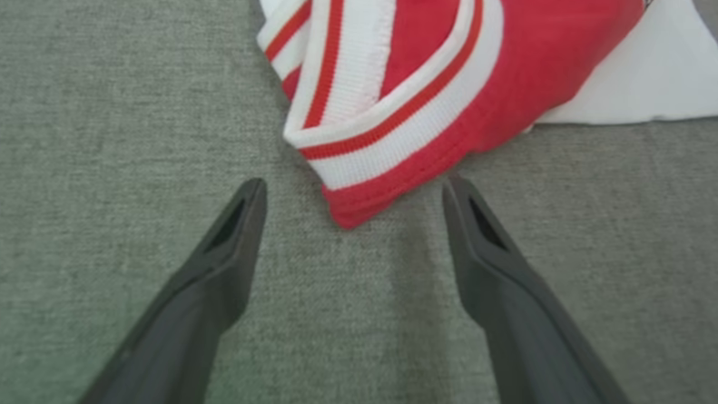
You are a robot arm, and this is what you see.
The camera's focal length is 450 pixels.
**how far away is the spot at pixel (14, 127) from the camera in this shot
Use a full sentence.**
Relative to the camera, the spot at pixel (14, 127) sits at a depth of 10.8 cm.

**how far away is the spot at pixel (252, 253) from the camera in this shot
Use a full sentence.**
Relative to the camera, the spot at pixel (252, 253) sits at a depth of 9.0 cm.

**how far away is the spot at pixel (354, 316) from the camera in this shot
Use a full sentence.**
Relative to the camera, the spot at pixel (354, 316) sits at a depth of 10.4 cm.

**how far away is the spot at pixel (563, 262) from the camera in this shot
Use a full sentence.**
Relative to the camera, the spot at pixel (563, 262) sits at a depth of 12.1 cm.

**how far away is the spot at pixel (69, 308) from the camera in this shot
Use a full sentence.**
Relative to the camera, the spot at pixel (69, 308) sits at a depth of 9.4 cm.

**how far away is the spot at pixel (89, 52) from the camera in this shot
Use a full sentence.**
Relative to the camera, the spot at pixel (89, 52) sits at a depth of 12.2 cm.

